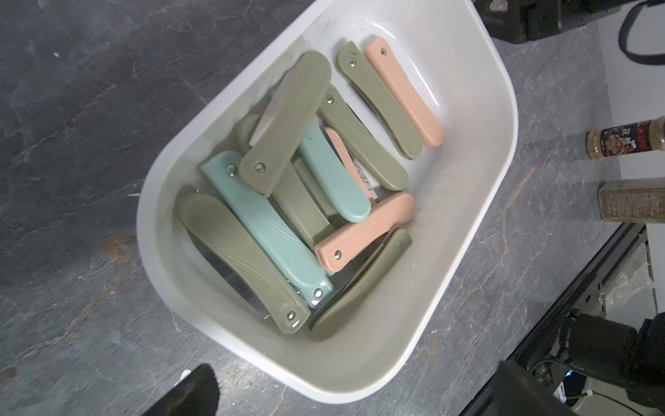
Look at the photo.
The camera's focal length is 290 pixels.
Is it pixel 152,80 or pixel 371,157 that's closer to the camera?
It's pixel 152,80.
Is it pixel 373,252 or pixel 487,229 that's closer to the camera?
It's pixel 373,252.
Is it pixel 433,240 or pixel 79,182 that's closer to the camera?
It's pixel 79,182.
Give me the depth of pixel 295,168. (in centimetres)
Pixel 295,168 sits about 19.2 centimeters away.
